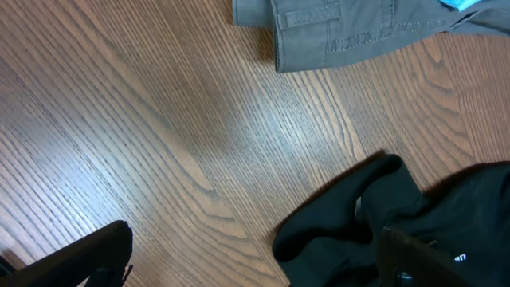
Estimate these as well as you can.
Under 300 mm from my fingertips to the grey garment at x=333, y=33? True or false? true
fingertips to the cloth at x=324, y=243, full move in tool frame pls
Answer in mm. right: 75 mm; down: 149 mm; forward: 135 mm
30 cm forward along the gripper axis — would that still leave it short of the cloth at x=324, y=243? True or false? false
